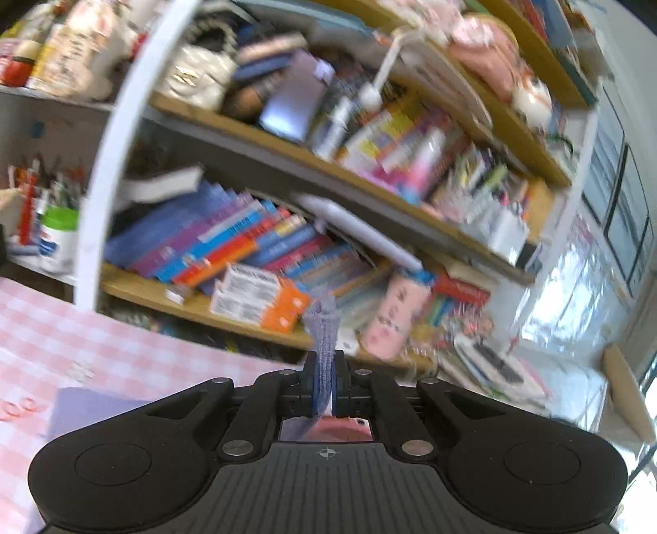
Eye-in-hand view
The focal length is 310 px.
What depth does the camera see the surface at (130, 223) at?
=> 43.5 centimeters
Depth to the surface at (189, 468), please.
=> 4.9 centimeters
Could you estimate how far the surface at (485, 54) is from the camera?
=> 37.9 centimeters
